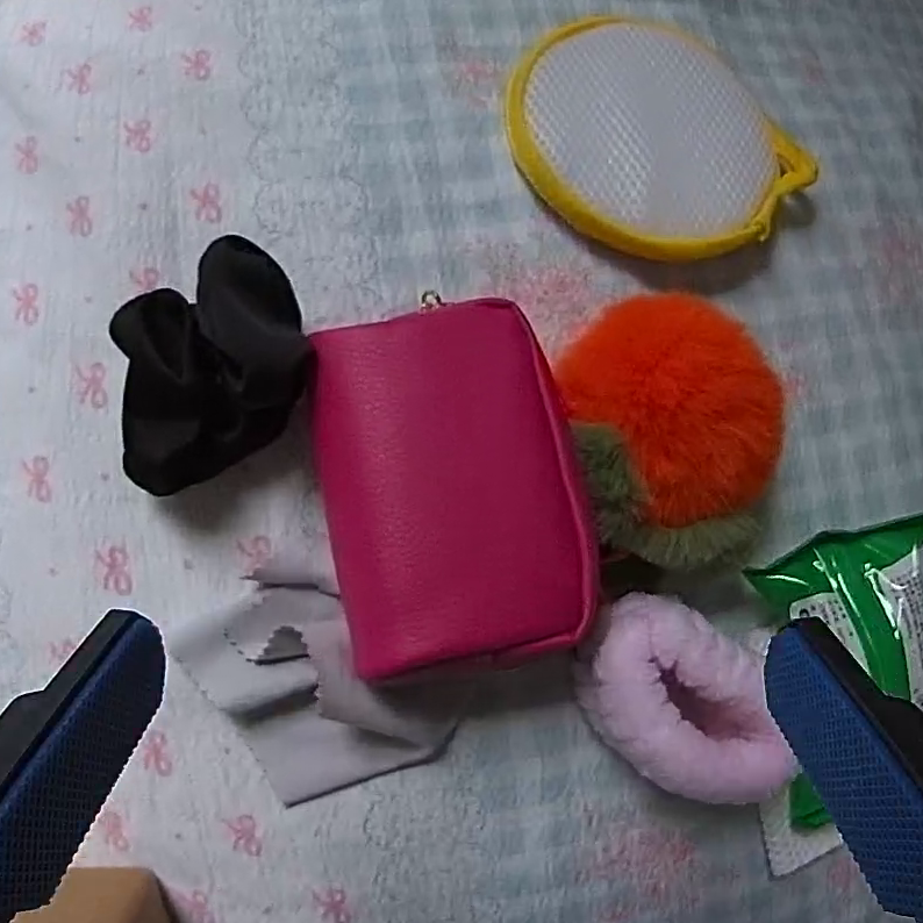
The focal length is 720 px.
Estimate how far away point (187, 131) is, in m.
0.232
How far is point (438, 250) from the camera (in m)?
0.239
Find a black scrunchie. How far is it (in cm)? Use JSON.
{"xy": [206, 386], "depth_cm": 18.7}
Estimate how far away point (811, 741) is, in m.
0.090
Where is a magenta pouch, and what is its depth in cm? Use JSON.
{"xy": [455, 489], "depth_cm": 17.6}
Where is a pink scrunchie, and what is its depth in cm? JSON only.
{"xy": [684, 710], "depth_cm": 18.5}
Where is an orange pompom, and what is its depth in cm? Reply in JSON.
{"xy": [671, 401], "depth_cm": 18.5}
